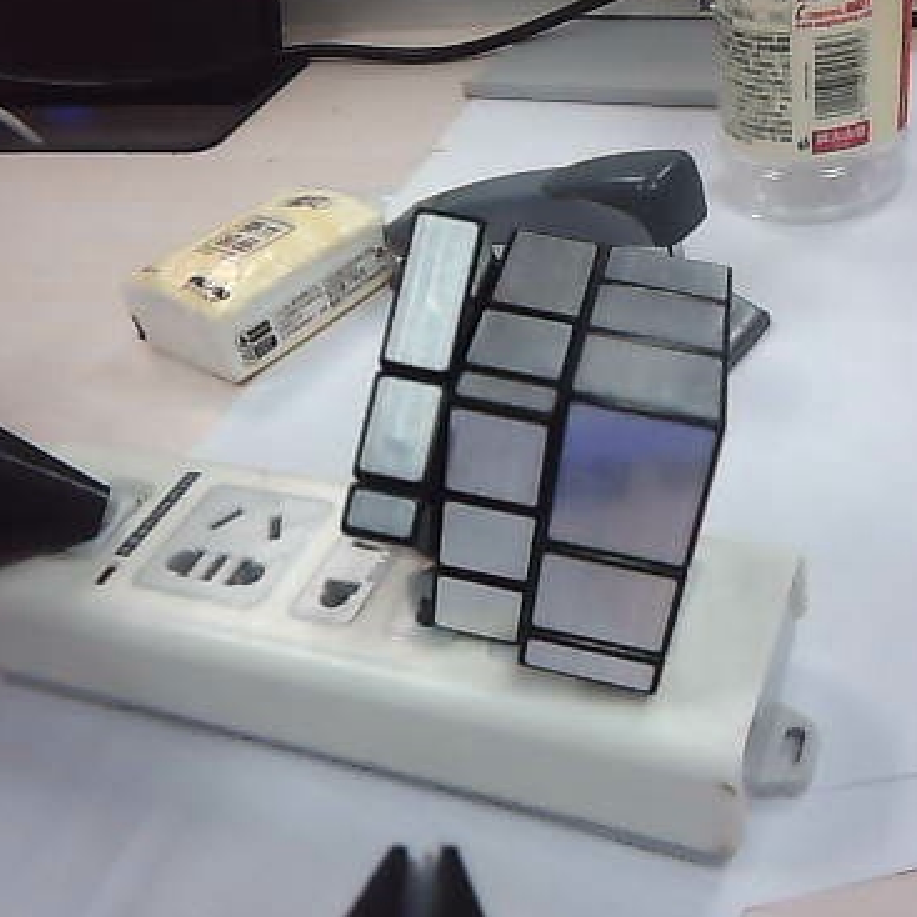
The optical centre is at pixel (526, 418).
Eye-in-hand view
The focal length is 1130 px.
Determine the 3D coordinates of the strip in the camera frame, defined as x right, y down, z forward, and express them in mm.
(-37, 48, 224)
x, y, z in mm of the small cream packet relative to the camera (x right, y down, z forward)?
(-88, -47, 372)
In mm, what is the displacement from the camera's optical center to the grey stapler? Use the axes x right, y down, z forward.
(15, -65, 334)
